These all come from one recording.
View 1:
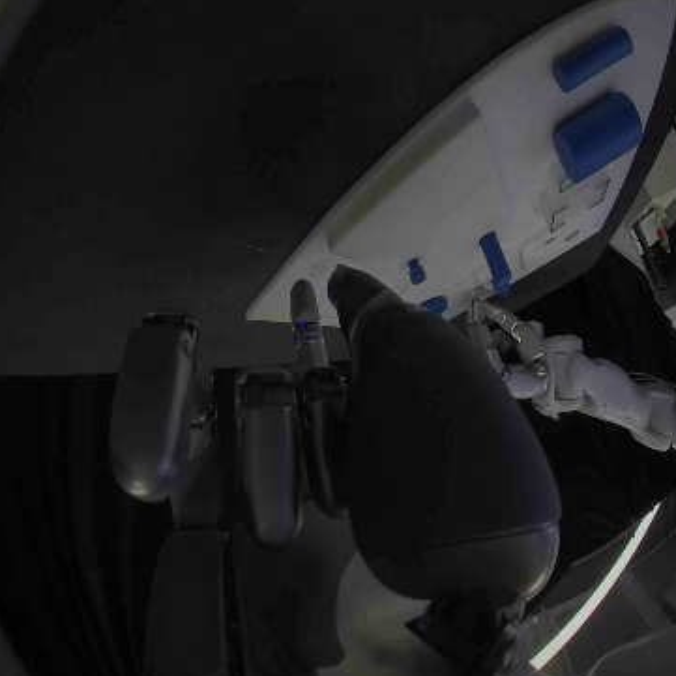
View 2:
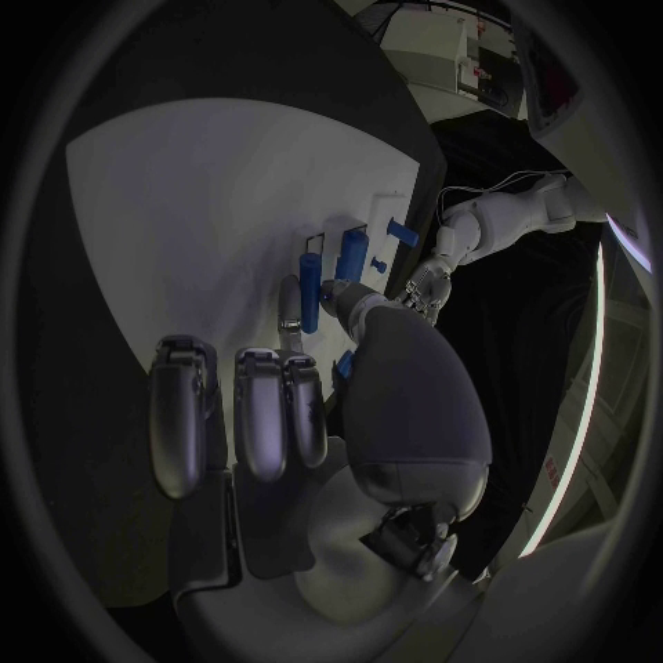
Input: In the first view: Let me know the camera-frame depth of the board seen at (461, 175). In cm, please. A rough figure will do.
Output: 12
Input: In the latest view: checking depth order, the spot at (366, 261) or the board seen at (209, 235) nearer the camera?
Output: board seen at (209, 235)
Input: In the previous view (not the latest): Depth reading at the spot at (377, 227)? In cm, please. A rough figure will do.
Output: 14
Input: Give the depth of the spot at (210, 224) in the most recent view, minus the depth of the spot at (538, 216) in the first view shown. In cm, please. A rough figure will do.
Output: -12
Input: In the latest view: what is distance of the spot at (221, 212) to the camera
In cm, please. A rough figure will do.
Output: 8
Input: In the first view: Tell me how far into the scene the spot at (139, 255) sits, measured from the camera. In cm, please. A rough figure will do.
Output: 13
